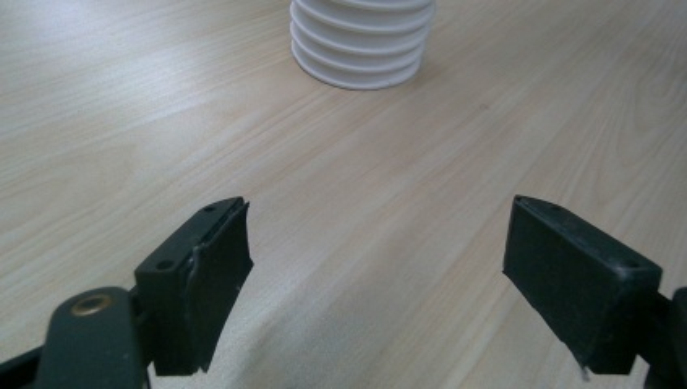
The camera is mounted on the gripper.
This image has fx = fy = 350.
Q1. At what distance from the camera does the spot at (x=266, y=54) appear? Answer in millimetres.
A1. about 228 millimetres

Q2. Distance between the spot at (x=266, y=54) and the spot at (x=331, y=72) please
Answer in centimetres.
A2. about 5.1 centimetres

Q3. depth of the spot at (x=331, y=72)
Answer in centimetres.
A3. about 20.7 centimetres

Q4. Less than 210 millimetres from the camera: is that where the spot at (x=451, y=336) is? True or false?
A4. true

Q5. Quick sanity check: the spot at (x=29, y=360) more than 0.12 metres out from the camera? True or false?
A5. false

